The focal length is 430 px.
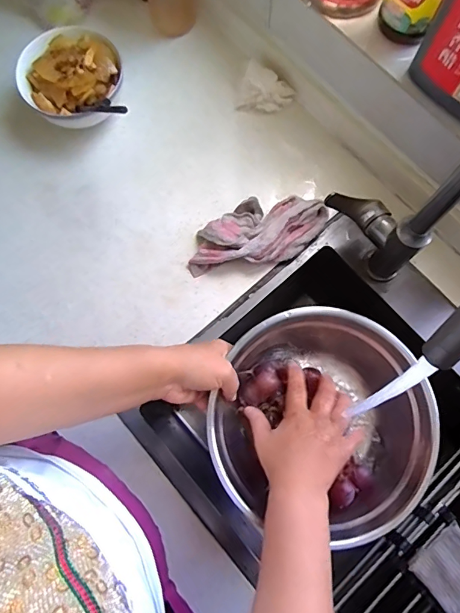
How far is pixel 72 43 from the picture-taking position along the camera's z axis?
0.631m

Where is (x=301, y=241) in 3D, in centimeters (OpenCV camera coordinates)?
(10.3, -9.2, 61.4)

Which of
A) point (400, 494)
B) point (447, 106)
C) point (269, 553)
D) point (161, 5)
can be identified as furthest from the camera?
point (161, 5)

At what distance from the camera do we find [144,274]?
0.622 m

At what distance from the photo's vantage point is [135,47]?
702 mm

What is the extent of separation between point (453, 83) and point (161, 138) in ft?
1.303

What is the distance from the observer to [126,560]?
388 mm

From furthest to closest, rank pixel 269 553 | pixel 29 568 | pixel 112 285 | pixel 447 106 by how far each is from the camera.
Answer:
pixel 112 285, pixel 447 106, pixel 269 553, pixel 29 568

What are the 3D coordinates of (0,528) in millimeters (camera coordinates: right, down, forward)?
(-133, 129, 249)

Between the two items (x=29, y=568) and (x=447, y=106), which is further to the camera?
(x=447, y=106)

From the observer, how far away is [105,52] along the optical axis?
627 millimetres

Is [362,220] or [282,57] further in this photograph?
[282,57]

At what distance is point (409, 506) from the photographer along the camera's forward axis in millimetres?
457

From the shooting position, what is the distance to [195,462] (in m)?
0.803

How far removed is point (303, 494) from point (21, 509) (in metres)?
0.258

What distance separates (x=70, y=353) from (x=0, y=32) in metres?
0.700

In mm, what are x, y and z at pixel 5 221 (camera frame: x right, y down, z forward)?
(-346, -131, 664)

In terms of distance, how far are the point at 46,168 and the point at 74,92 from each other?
0.135 m

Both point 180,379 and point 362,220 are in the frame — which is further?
point 362,220

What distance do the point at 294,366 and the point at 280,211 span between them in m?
0.230

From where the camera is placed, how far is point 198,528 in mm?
548

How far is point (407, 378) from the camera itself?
12.98 inches

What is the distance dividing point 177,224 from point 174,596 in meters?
0.466
